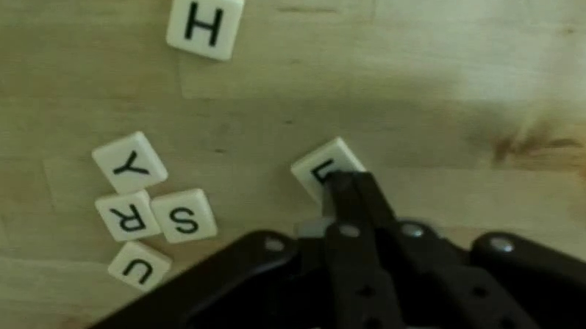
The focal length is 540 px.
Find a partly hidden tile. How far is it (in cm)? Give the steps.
Location: (326, 166)
Edges: (303, 187), (351, 150)
Size in the image = sqrt((351 - 303)^2 + (187 - 150)^2) = 61 px
Real size: about 2.0 cm
Distance = focal length * real size / size in the image = 540 * 2.0 / 61 = 17.7 cm
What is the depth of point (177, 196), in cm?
18.2
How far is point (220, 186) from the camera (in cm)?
18.2
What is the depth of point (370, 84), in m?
0.158
